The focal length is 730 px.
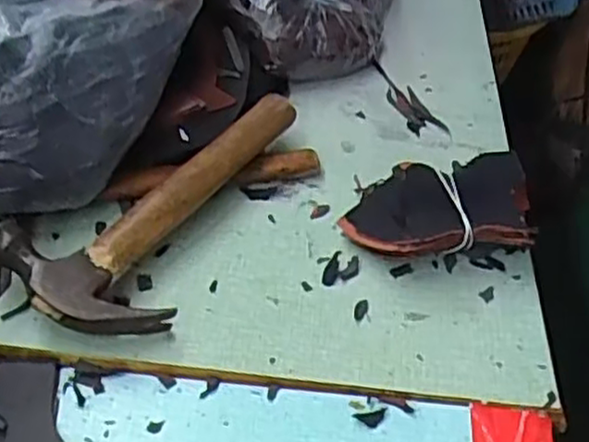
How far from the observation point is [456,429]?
48.2 cm

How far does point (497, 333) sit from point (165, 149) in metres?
0.286

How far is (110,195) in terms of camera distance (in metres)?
0.564

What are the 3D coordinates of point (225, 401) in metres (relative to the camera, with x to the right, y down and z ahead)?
(-0.046, 0.119, 0.481)

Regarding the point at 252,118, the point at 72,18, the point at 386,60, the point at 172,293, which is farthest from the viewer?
the point at 386,60

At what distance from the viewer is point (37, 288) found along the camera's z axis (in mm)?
460

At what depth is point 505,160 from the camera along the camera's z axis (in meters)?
0.597

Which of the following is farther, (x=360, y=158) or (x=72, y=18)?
(x=360, y=158)

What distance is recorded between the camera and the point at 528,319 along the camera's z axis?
542 millimetres

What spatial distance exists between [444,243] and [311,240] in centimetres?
10.2

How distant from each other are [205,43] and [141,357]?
264 mm

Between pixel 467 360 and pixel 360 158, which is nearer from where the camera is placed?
pixel 467 360

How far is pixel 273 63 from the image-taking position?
64.5 centimetres

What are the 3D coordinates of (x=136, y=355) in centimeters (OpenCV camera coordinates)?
(-10.5, 9.0, 48.5)

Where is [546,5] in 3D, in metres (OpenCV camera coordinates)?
(0.524, -0.449, 1.542)

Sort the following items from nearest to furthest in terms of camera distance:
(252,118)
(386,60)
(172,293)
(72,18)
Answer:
1. (72,18)
2. (172,293)
3. (252,118)
4. (386,60)

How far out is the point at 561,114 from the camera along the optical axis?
1.696 meters

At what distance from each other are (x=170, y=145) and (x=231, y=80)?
0.079 m

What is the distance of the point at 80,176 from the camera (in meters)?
0.518

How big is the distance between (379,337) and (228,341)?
106 mm

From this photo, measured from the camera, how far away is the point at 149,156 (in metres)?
0.571

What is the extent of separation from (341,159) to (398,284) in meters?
0.129
